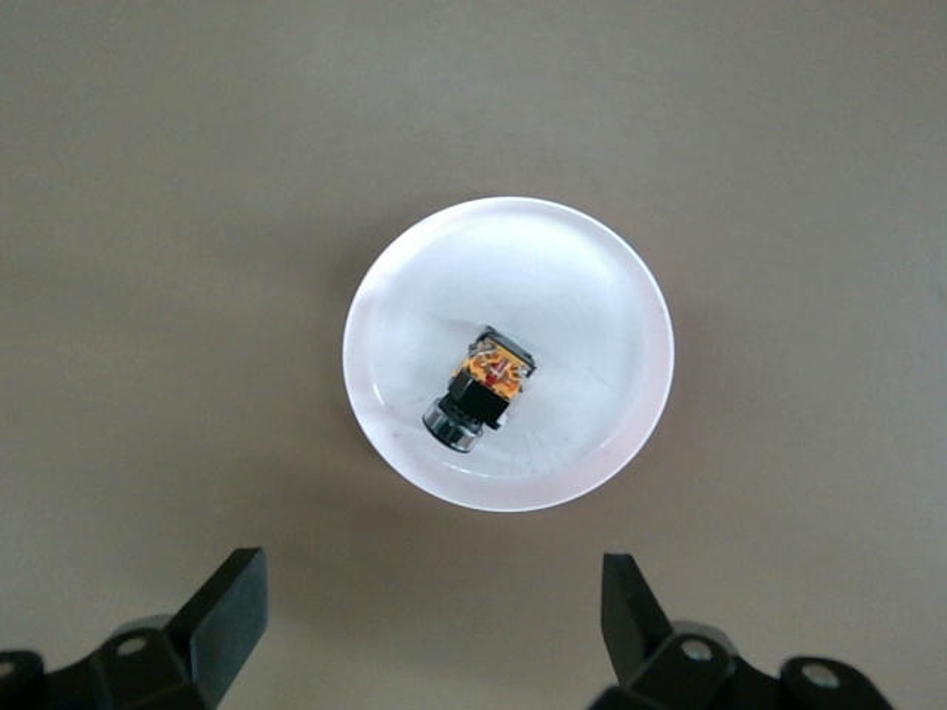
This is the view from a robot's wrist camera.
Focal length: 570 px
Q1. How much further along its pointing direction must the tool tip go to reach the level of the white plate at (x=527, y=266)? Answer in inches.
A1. About 6.6 inches.

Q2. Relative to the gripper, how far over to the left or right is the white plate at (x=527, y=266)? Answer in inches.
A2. Right: 1.6 inches.

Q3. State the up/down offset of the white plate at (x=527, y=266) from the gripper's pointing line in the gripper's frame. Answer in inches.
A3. Up: 3.6 inches.

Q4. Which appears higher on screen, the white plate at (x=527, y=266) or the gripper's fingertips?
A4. The white plate at (x=527, y=266).

